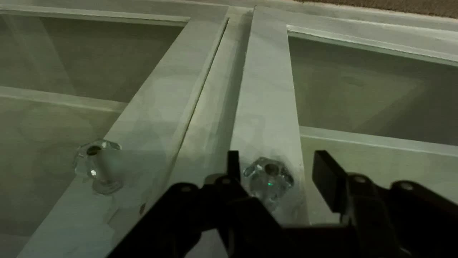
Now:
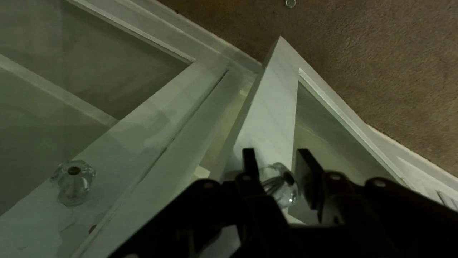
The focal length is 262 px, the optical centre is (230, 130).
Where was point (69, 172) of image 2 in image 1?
[88, 153]
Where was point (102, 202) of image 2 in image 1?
[143, 179]
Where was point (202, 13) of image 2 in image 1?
out of view
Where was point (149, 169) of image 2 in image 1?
[183, 134]
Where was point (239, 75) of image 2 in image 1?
[243, 16]
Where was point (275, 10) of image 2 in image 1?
out of view
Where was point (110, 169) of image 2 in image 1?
[140, 144]
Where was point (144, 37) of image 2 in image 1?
[131, 18]
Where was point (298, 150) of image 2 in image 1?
on the gripper
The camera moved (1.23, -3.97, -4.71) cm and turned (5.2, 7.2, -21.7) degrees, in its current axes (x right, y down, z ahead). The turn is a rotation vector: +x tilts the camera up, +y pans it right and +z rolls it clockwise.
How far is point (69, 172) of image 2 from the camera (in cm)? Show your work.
In image 1: (88, 153)
Lens distortion: small
With the camera's turn undone = (88, 153) rotated by (-5.2, -7.2, 21.7) degrees = (39, 114)
Disparity in y = 114 - 172 = -58 px
Pixels from centre = 114 - 130 = -16 px
Depth = (focal length * move down - pixels from centre * move ahead) / disparity = (262 * (-3.97) - (-16) * (-4.71)) / (-58) = (-1040.14 - 75.36) / (-58) = -1115.5 / (-58) = 19.2 cm
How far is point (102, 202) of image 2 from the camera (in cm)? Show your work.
In image 1: (143, 179)
Lens distortion: small
With the camera's turn undone = (143, 179) rotated by (-5.2, -7.2, 21.7) degrees = (86, 162)
Disparity in y = 162 - 202 = -40 px
Pixels from centre = 162 - 130 = 32 px
Depth = (focal length * move down - pixels from centre * move ahead) / disparity = (262 * (-3.97) - 32 * (-4.71)) / (-40) = (-1040.14 - (-150.72)) / (-40) = -889.42 / (-40) = 22.2 cm
